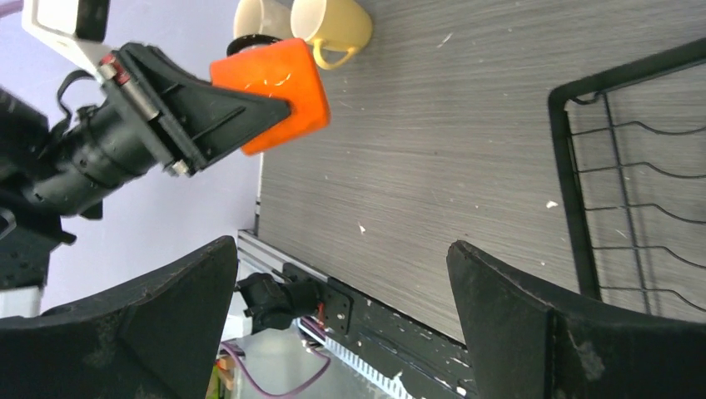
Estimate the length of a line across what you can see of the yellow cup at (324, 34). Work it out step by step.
Actual size ~ 11.4 cm
Opposite edges: (294, 34), (370, 34)
Size in the image = 370 - 294 = 76 px
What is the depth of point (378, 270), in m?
0.55
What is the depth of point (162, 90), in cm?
26.2
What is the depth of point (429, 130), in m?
0.48
